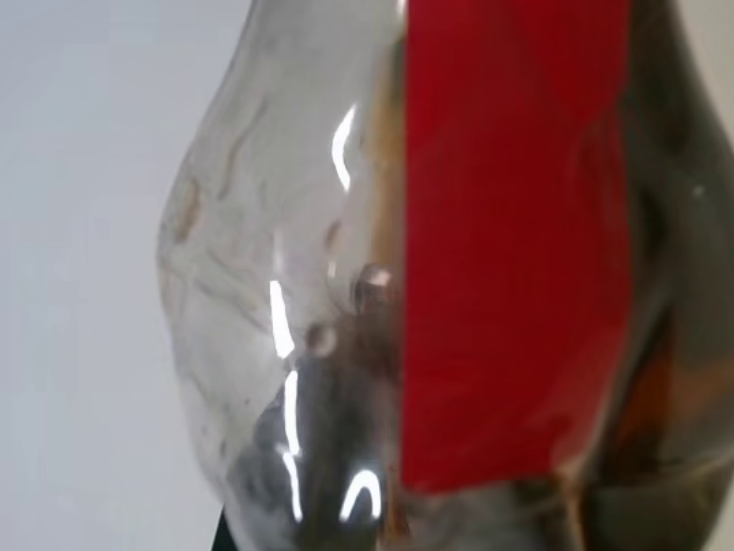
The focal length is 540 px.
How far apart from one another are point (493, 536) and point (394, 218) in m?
0.11

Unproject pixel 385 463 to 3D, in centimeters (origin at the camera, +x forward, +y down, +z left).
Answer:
(11.0, 3.9, -0.4)

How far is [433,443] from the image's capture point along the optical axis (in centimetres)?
15.2

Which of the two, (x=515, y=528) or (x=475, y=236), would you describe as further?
(x=475, y=236)

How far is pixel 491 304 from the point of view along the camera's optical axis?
0.16 m

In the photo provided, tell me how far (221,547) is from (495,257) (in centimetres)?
11.9

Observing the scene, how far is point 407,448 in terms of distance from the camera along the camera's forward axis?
0.14 meters

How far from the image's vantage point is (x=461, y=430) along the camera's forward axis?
0.16 meters

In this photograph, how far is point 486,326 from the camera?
163mm

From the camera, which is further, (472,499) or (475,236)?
(475,236)

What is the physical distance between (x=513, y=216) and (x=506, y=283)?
0.02m

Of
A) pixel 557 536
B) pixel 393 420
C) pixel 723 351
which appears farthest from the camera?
pixel 723 351

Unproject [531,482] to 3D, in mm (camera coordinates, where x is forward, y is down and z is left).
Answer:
(81, 31, -25)

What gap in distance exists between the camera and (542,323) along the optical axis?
167 millimetres

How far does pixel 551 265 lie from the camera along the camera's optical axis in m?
0.17

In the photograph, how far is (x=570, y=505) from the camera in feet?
0.25

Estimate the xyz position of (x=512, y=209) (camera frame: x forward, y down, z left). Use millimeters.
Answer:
(168, -21, -45)

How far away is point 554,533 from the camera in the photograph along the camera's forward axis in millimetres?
72

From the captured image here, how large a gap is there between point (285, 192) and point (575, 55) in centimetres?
10.9

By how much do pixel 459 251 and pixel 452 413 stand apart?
0.161ft

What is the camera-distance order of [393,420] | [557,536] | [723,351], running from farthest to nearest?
[723,351] → [393,420] → [557,536]

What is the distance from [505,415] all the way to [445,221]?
62 millimetres

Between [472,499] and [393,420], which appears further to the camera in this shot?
[393,420]
